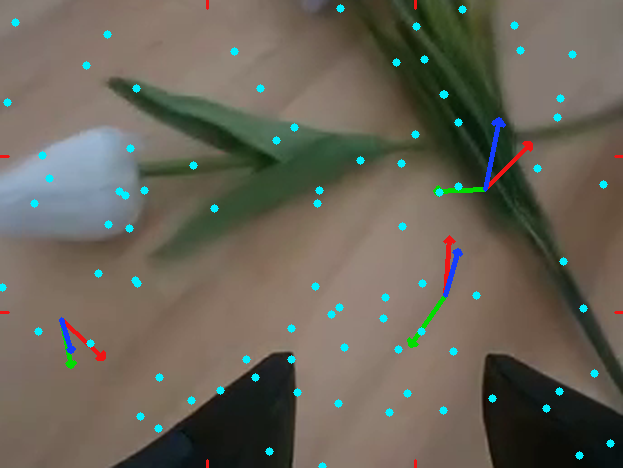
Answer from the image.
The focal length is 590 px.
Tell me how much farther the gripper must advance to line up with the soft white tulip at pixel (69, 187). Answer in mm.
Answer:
Approx. 72 mm.
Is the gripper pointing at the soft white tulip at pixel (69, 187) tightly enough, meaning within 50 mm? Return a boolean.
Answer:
False
